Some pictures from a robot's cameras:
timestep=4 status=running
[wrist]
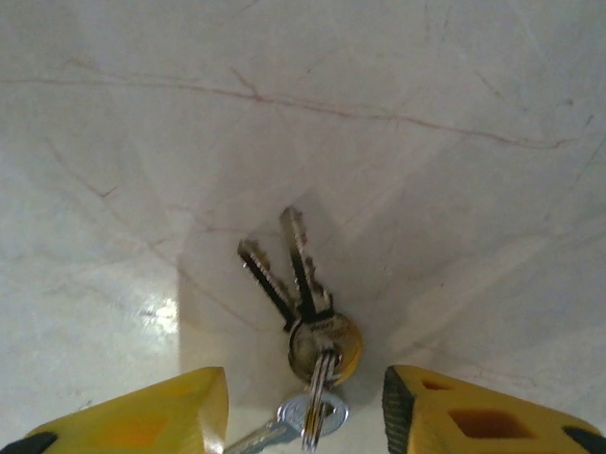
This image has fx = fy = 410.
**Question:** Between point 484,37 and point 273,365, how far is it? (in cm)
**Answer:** 8.3 centimetres

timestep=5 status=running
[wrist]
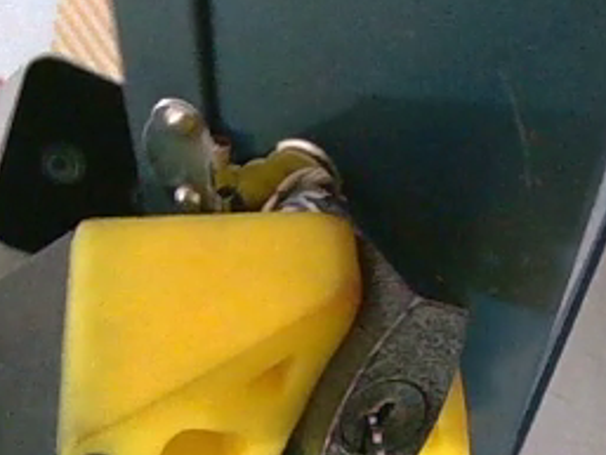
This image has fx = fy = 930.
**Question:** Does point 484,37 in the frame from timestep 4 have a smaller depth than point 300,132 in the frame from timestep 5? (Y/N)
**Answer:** Y

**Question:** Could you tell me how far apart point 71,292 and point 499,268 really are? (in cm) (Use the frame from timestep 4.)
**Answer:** 9.7 centimetres

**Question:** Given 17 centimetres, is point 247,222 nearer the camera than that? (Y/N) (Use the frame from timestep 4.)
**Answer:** Y

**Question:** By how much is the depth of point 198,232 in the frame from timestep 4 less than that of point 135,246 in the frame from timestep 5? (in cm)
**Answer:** 2.6 centimetres

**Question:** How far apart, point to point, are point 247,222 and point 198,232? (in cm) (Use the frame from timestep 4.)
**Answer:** 1.1 centimetres

